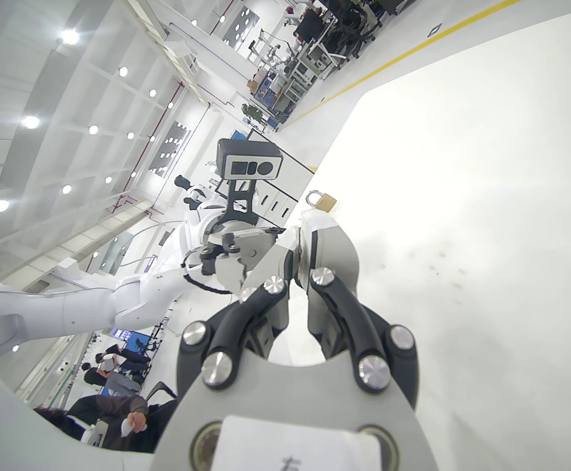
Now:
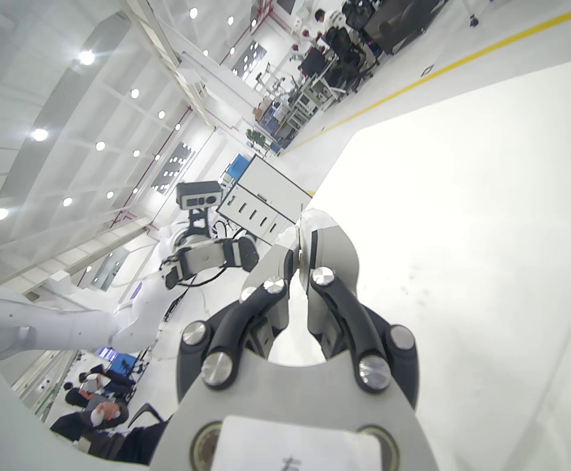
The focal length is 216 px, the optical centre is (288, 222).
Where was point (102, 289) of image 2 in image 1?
[110, 273]
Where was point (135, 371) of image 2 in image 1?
[150, 348]
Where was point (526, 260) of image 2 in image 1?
out of view
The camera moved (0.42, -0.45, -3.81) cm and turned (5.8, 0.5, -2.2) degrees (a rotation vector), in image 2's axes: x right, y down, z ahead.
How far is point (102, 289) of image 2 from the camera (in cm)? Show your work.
Match in image 1: (110, 273)
Lens distortion: too large to triangulate
Depth ~ 596.9 cm
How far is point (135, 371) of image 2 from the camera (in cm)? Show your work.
Match in image 1: (150, 348)
Lens distortion: too large to triangulate
Depth ~ 444.8 cm
